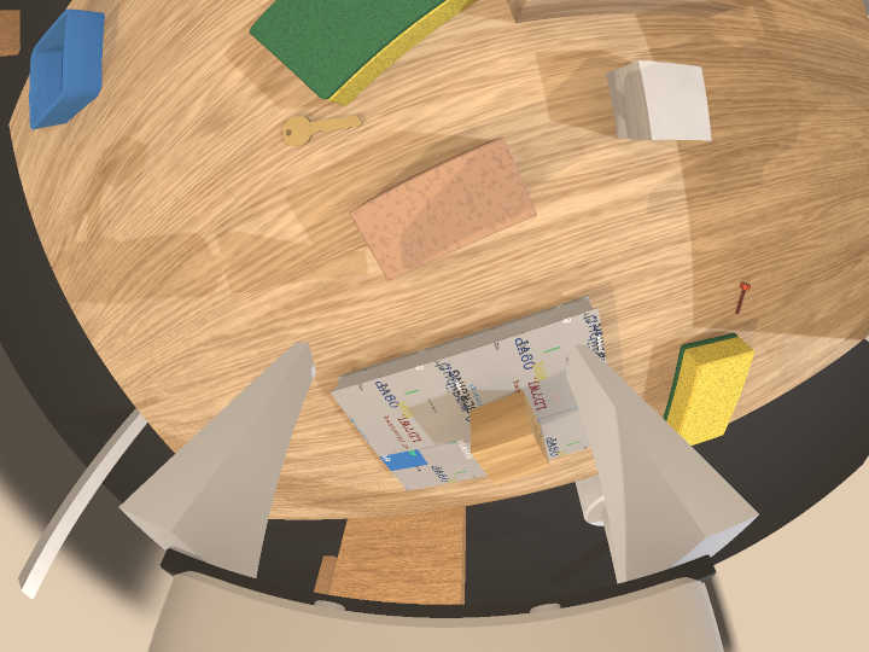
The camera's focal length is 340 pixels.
required lateral move for the sponge at pixel column 707, row 386 ... right
Wrist-cam up/down from the gripper axis toward the book ... down
required lateral move for the cube at pixel column 659, row 102 ... right
TCP aim correction toward the block at pixel column 507, row 438 ... right by 0.04 m and down by 0.09 m
the bolt lateral side vs the fingertips ... right
planar TCP move to the point at column 666, row 110 ... right by 0.11 m and up by 0.11 m
the cube at pixel column 659, row 102 forward offset from the fingertips along the approach axis ... 0.05 m
